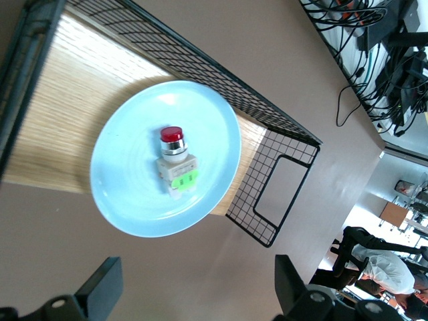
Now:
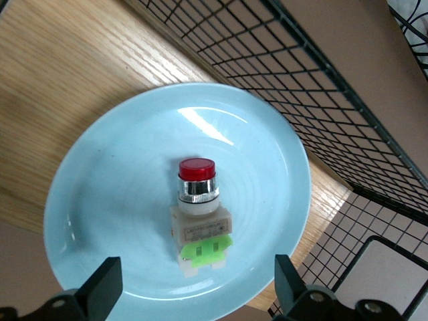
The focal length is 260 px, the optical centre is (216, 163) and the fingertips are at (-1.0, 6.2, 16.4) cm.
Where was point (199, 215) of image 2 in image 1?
[178, 161]
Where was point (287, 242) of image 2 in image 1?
[230, 169]
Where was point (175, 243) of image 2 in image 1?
[165, 181]
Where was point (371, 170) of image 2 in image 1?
[272, 118]
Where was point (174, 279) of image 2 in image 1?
[167, 204]
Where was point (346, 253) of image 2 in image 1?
[266, 168]
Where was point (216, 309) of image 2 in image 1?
[194, 217]
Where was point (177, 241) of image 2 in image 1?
[167, 179]
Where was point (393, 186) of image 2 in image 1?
[284, 124]
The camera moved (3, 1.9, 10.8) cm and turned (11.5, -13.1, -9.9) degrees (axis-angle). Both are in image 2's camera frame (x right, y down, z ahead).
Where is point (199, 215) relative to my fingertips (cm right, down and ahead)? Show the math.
Same point in image 1: (178, 161)
Lens distortion: small
With the camera's turn undone = (178, 161) rotated by (-11.5, 13.1, 9.9) degrees = (234, 212)
Shift in x = 234 - 199 = 35 px
Pixels from centre = 234 - 216 = 18 px
Depth = (focal length × move right - pixels from centre × move ahead) / shift = (260 × 3 - 18 × 10.8) / 35 = (780 - 194.4) / 35 = 585.6 / 35 = 16.7 cm
Right of the camera = (x - centre x) × depth / focal length = (199 - 216) × 16.7 / 260 = -1.1 cm
Down from the camera = (y - centre y) × depth / focal length = (215 - 163) × 16.7 / 260 = 3.3 cm
From the fingertips = (right, down, depth) - fingertips = (-1.1, 3.3, 16.7) - (-1.0, 6.2, 16.4) = (-0.1, -2.9, 0.3) cm
Between the fingers? no
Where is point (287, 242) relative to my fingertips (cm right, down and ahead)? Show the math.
Same point in image 1: (230, 169)
Lens distortion: small, but there's too little parallax to triangulate reliably
Depth by eye ≈ 22.2 cm
Right of the camera = (x - centre x) × depth / focal length = (287 - 216) × 22.2 / 260 = 6.1 cm
Down from the camera = (y - centre y) × depth / focal length = (242 - 163) × 22.2 / 260 = 6.7 cm
From the fingertips = (right, down, depth) - fingertips = (6.1, 6.7, 22.2) - (-1.0, 6.2, 16.4) = (7.1, 0.5, 5.8) cm
Between the fingers? no
